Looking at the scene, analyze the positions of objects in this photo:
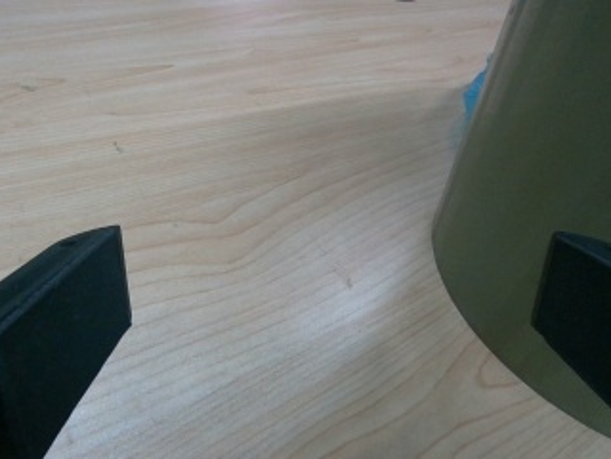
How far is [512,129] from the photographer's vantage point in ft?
0.414

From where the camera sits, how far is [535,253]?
0.129m

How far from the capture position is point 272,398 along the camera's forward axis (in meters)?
0.139

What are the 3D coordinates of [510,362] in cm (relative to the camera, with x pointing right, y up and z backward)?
(7.7, -5.0, -15.8)

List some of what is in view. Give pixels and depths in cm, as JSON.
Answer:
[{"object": "bucket wall", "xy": [575, 192], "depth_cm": 10.7}]

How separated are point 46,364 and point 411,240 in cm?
16.9

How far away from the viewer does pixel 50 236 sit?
6.85 inches

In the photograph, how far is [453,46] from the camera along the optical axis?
15.70 inches

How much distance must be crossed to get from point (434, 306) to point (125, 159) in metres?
0.170

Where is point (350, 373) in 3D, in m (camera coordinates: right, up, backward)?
(0.016, -0.052, -0.150)

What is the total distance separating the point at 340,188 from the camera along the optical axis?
0.735ft

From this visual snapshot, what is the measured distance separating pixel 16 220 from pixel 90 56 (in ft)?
0.557

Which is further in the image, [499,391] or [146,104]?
[146,104]

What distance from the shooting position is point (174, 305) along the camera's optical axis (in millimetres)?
160

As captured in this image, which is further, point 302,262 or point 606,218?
point 302,262

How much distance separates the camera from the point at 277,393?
0.463ft

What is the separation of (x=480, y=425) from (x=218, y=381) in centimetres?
9.1

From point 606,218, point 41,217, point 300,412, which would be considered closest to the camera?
point 606,218
